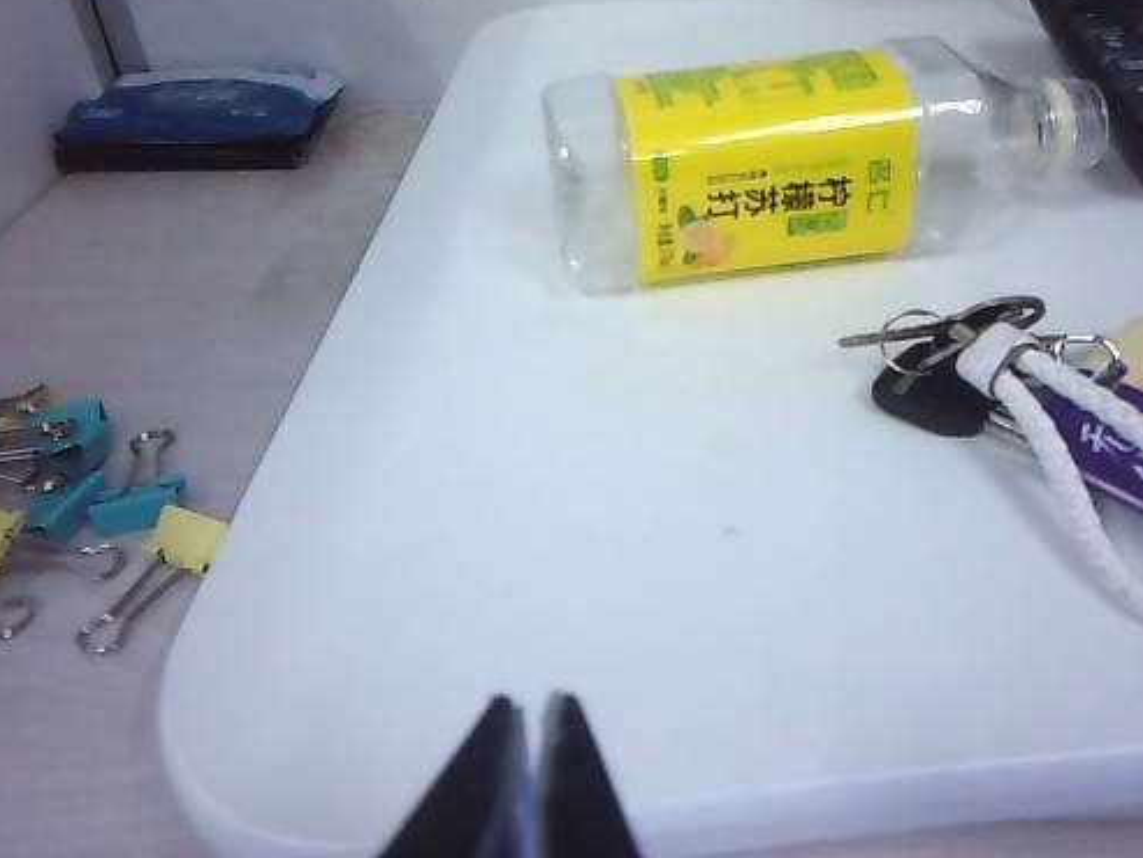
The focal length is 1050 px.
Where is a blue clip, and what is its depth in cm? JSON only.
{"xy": [59, 511], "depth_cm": 32.8}
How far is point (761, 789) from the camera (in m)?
0.189
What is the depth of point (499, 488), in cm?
25.9
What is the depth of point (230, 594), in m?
0.236
